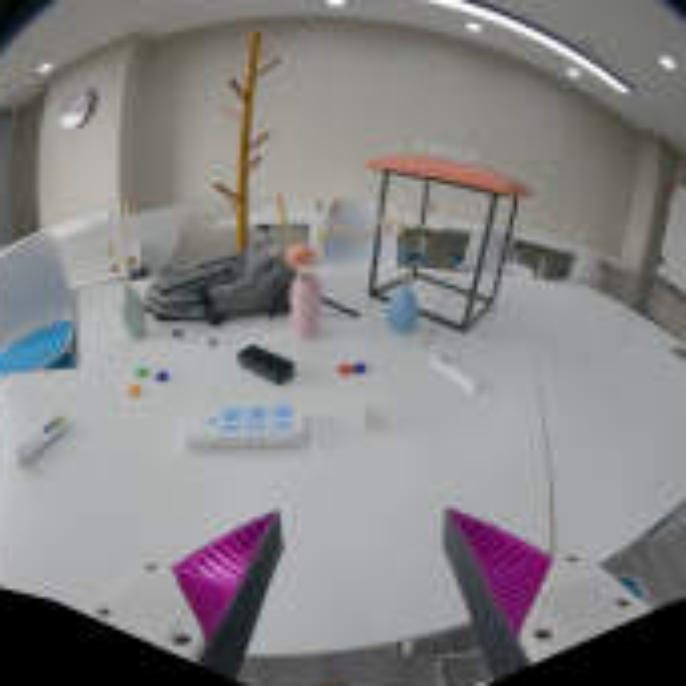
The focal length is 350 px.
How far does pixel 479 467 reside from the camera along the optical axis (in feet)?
1.798

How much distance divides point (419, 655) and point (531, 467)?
3.226 ft

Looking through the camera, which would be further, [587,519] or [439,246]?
[439,246]

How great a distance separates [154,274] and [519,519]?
194.5 cm

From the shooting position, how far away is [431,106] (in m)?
2.511

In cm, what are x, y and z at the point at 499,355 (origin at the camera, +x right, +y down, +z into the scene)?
(43.0, 2.5, 90.4)

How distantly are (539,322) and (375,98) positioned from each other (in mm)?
2445

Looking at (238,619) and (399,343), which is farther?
(399,343)

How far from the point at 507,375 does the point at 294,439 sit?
22.11 inches

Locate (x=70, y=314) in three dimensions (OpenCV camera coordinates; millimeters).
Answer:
(-1187, -165, 1164)

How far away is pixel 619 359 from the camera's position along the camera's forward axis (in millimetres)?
966

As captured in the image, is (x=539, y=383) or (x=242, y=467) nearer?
(x=242, y=467)

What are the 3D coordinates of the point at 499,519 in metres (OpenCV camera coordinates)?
(0.240, 0.267, 0.452)

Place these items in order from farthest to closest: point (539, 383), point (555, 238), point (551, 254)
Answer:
point (551, 254) → point (555, 238) → point (539, 383)

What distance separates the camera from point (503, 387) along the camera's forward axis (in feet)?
2.515

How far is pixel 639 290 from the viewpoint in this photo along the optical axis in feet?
11.916

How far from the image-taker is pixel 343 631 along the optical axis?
0.308 m

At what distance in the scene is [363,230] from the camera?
6.166ft

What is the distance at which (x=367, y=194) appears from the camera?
2.898 metres

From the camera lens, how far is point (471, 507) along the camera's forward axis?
0.475 m

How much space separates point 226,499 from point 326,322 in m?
0.614

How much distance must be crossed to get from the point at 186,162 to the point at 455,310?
8.528 feet

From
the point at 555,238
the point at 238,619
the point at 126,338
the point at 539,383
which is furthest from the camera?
the point at 555,238
